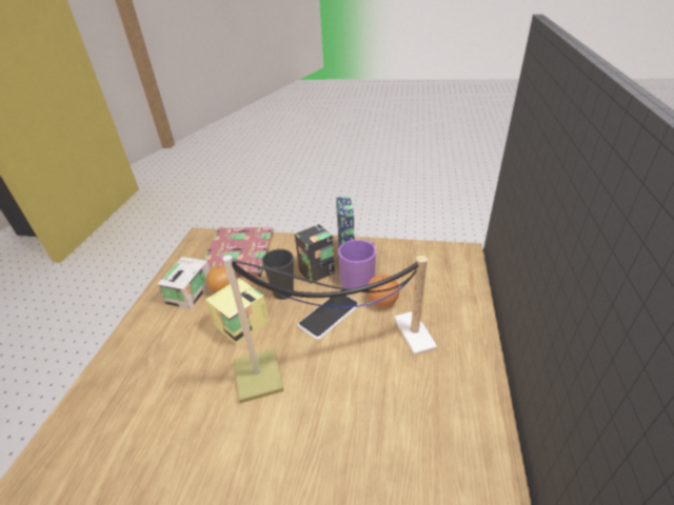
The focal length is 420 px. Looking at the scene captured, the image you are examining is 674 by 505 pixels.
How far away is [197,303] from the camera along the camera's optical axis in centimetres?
104.8

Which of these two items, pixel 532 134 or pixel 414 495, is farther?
pixel 532 134

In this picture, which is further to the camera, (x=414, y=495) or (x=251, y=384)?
(x=251, y=384)

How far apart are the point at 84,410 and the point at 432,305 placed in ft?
2.527

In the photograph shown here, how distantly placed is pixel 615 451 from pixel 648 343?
5.18 inches

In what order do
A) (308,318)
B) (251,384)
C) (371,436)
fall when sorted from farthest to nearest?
(308,318)
(251,384)
(371,436)

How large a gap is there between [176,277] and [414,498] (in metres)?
0.711

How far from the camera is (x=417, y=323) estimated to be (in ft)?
2.948

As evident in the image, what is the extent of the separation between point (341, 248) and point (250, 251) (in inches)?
11.18

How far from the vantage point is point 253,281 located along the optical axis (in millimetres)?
710

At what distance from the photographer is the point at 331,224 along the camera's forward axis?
8.519 feet

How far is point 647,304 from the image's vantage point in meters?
0.398

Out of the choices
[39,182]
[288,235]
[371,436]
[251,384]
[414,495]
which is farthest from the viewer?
[39,182]

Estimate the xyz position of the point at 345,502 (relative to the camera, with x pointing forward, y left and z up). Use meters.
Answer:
(0.668, -0.014, -0.400)

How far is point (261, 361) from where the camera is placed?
878 mm

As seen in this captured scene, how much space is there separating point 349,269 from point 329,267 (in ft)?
0.304

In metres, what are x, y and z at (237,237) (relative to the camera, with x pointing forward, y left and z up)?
(1.232, 0.294, 0.045)

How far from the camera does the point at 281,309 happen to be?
3.334 ft

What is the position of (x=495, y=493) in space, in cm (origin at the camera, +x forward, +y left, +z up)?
(66.8, -25.3, -38.6)

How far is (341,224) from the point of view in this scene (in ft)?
3.400

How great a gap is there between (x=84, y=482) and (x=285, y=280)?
0.533m

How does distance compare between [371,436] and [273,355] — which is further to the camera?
[273,355]

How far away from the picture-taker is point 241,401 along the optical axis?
81.3 cm
